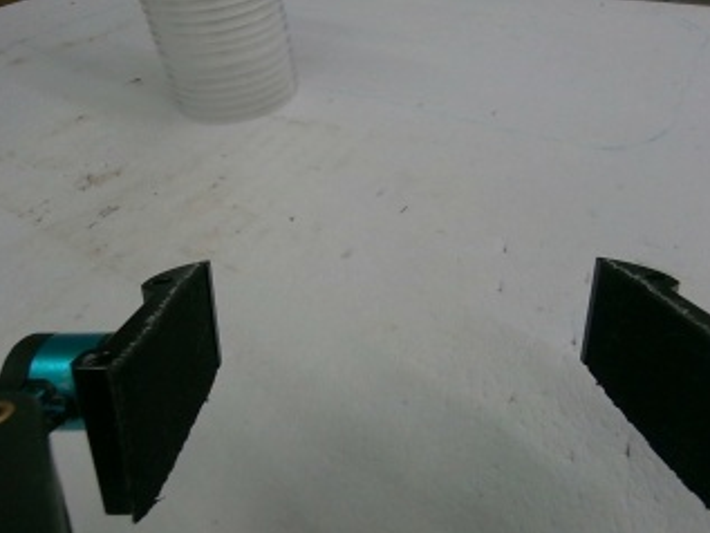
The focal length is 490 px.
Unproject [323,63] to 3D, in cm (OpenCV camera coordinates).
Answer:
(-1.9, -12.5, 30.0)

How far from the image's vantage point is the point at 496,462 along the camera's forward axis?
118mm

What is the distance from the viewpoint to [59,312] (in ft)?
0.547

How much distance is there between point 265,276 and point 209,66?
12.8 centimetres

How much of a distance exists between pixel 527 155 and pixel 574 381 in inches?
4.41

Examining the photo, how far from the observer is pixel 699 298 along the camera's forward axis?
14.7 cm

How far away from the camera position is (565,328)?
0.474ft

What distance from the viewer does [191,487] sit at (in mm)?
120

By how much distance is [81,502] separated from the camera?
102mm

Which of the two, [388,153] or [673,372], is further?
[388,153]

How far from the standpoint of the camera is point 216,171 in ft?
0.731

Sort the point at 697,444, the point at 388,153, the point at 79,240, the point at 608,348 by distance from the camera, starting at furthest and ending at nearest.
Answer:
1. the point at 388,153
2. the point at 79,240
3. the point at 608,348
4. the point at 697,444

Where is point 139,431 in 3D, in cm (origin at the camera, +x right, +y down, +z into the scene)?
(-3.2, 2.4, 7.1)

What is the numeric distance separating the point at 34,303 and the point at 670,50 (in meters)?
0.336

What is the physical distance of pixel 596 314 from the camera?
92mm

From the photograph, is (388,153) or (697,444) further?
(388,153)

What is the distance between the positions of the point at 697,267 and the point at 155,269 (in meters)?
0.184

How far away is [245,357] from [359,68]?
0.686ft

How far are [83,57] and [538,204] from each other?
34.0cm

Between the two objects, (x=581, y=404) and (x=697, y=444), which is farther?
(x=581, y=404)

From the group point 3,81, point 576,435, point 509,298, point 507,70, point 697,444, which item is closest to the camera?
point 697,444

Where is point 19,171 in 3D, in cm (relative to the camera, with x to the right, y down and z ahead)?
(-16.7, -4.7, 23.9)

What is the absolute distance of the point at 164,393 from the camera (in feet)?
0.259
